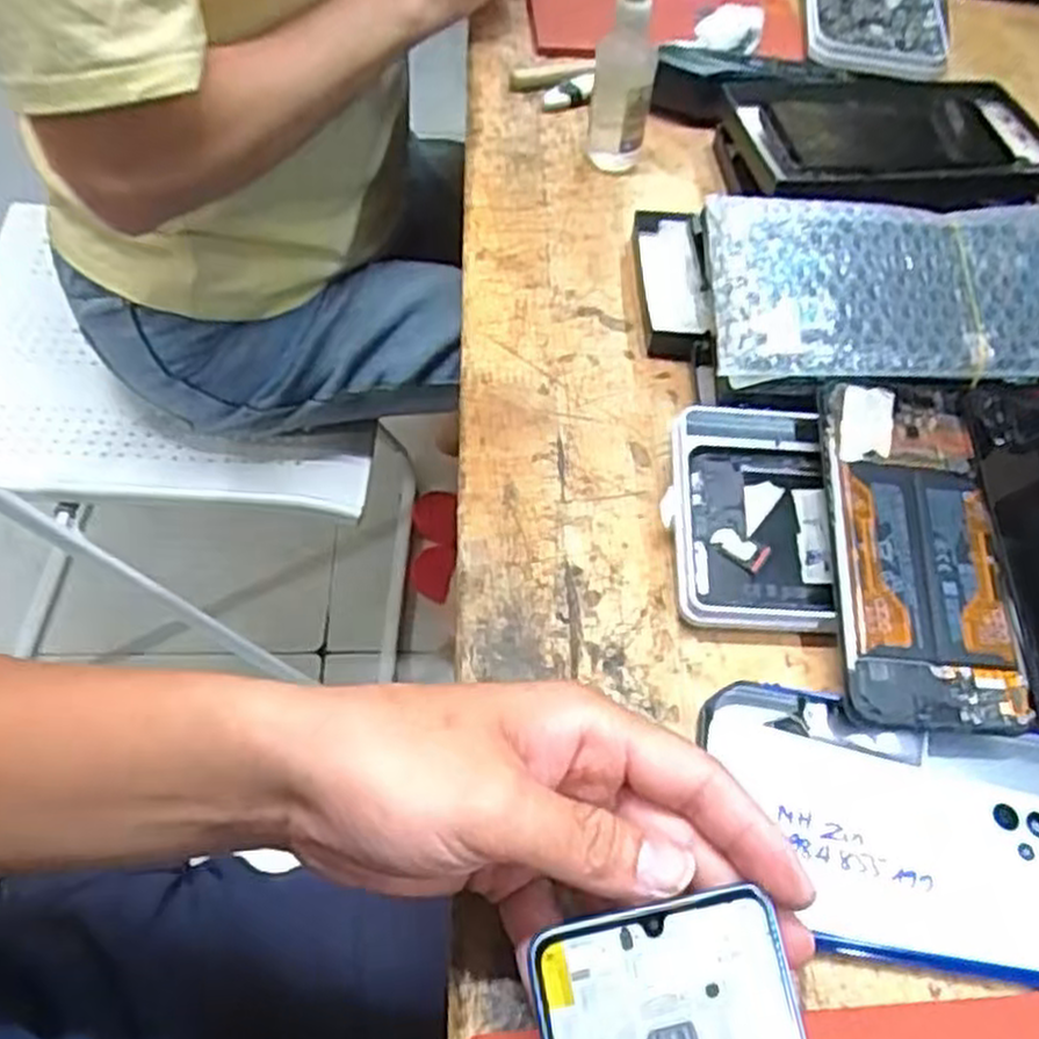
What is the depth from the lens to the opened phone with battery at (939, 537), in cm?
36.4
